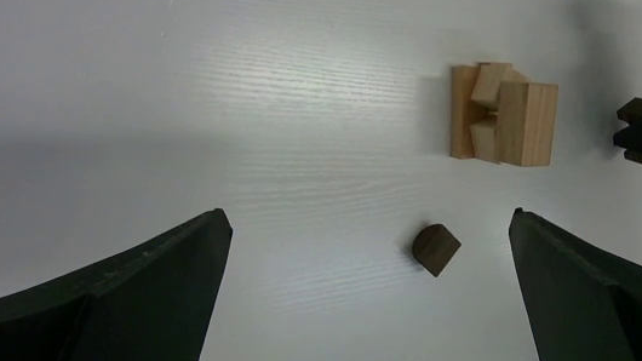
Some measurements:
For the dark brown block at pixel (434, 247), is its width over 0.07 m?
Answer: No
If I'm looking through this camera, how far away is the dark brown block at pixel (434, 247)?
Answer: 0.381 m
